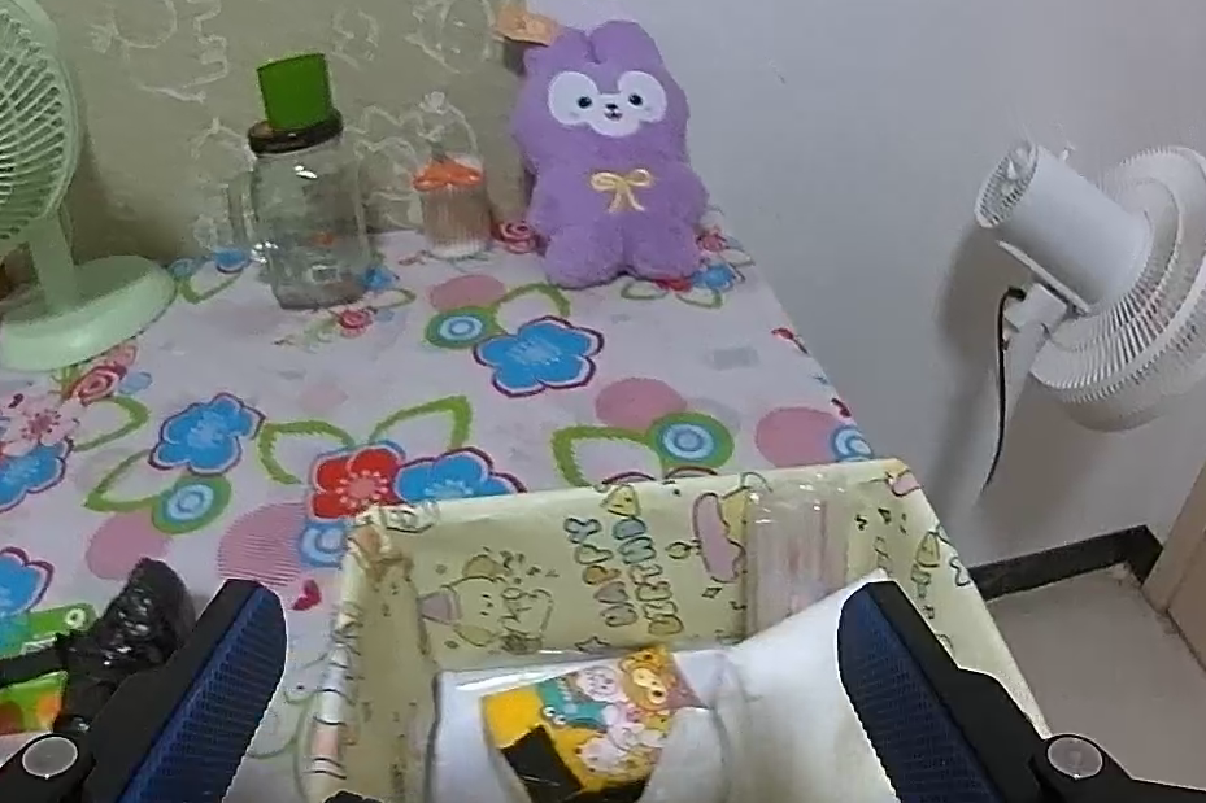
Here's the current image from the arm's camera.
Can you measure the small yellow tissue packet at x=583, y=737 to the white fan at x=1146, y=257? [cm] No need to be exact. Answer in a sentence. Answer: The small yellow tissue packet at x=583, y=737 and the white fan at x=1146, y=257 are 64 cm apart.
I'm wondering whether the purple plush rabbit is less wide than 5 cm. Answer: no
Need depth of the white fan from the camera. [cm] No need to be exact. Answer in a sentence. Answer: Relative to the camera, the white fan sits at a depth of 57 cm.
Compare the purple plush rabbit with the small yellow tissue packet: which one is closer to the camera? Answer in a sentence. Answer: Looking at the purple plush rabbit and the small yellow tissue packet, what sits nearer the lens is the small yellow tissue packet.
